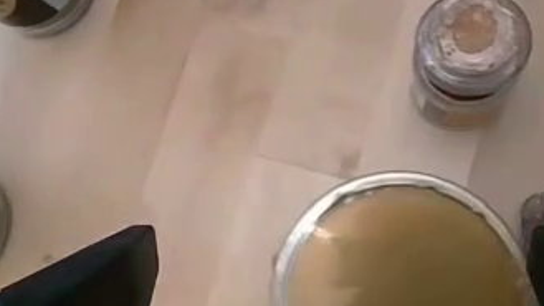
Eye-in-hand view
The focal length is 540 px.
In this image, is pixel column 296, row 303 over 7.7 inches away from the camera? no
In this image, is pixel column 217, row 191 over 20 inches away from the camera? no
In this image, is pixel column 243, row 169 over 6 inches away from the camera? yes
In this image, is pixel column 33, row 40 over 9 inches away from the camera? yes
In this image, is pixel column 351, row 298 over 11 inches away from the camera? no
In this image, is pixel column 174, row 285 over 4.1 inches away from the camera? yes
